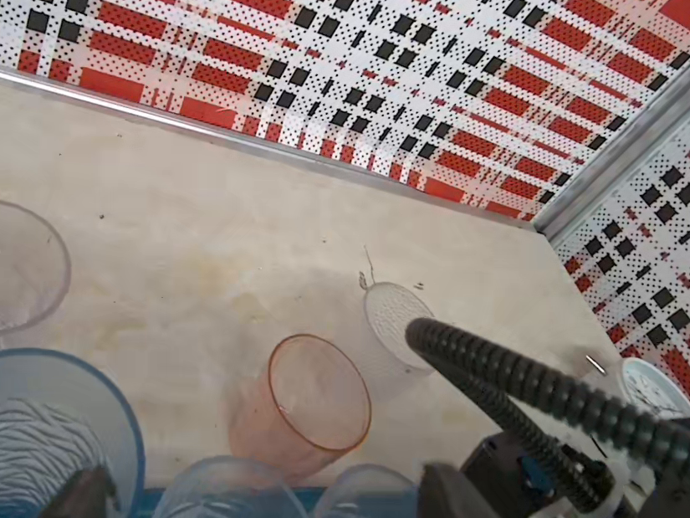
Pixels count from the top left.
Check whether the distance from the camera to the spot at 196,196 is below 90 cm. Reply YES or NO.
YES
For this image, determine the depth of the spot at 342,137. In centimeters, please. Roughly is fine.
74 cm
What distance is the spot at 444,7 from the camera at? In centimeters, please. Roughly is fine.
63 cm
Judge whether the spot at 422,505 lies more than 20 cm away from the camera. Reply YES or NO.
NO
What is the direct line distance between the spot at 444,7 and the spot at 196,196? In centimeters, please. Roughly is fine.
34 cm
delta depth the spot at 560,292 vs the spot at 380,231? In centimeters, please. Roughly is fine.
14 cm
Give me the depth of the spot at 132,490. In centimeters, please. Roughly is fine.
20 cm
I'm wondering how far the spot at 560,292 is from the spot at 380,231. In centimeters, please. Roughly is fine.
29 cm
